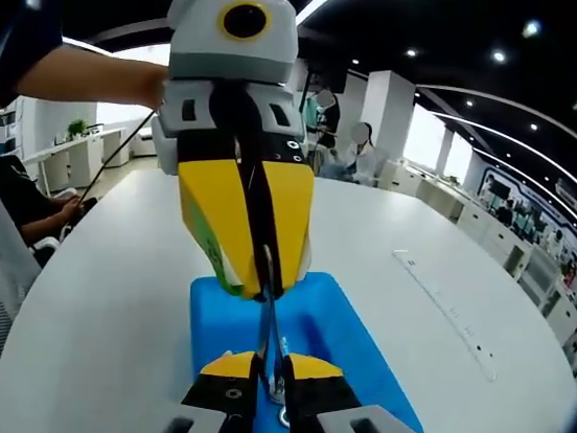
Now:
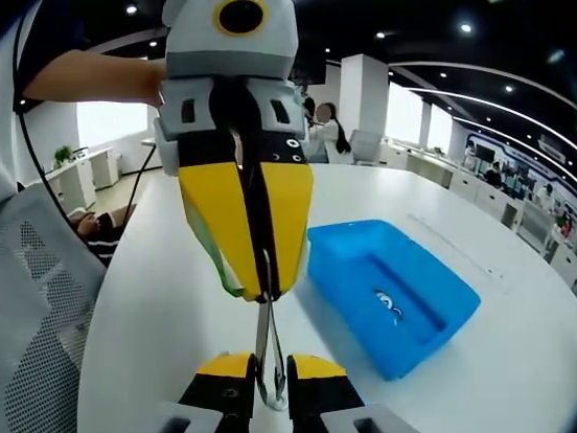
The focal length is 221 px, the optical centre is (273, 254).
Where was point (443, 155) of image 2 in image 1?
[458, 185]
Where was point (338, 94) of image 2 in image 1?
[361, 108]
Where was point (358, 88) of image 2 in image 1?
[381, 104]
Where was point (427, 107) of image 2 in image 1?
[448, 134]
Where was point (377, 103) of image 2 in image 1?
[400, 122]
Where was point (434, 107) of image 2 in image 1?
[456, 135]
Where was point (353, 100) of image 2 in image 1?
[376, 117]
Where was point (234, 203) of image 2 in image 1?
moved
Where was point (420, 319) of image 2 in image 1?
hidden
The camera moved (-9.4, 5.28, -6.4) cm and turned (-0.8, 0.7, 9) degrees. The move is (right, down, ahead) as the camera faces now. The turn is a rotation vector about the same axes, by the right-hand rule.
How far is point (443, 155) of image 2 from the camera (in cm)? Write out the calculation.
Match in image 1: (458, 185)
Lens distortion: too large to triangulate
Estimated depth ~ 380.3 cm
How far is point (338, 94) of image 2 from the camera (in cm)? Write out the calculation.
Match in image 1: (361, 108)
Lens distortion: too large to triangulate
Estimated depth ~ 362.9 cm
